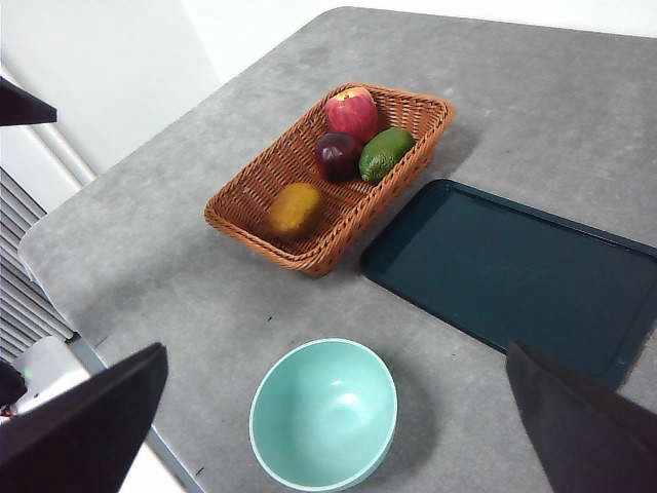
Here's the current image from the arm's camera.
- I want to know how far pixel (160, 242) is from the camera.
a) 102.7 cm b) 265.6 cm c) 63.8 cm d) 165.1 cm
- c
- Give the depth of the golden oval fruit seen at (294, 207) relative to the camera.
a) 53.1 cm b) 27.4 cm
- a
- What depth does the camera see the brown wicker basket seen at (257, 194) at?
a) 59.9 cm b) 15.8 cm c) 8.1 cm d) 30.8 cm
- a
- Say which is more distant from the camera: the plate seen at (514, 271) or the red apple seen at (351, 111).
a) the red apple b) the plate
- a
